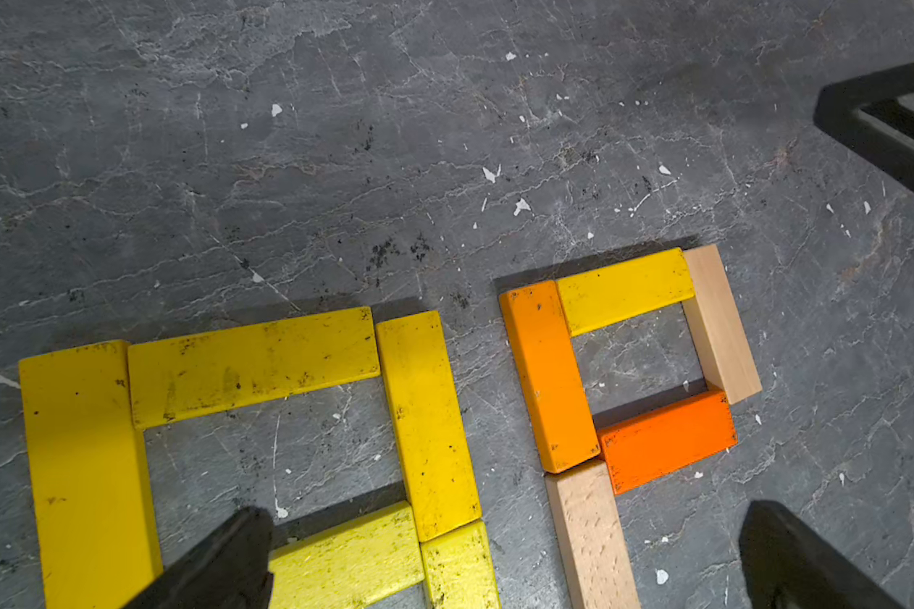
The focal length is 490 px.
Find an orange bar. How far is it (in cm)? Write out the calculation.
Pixel: (532, 309)
Edges: (521, 385), (578, 369)
Apparent size = sqrt((578 - 521)^2 + (385 - 369)^2) = 59 px
Actual size: about 3.1 cm
Distance = focal length * actual size / apparent size = 490 * 3.1 / 59 = 25.7 cm
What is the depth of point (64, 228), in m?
0.19
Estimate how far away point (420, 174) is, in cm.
25.8
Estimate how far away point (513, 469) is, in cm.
24.3
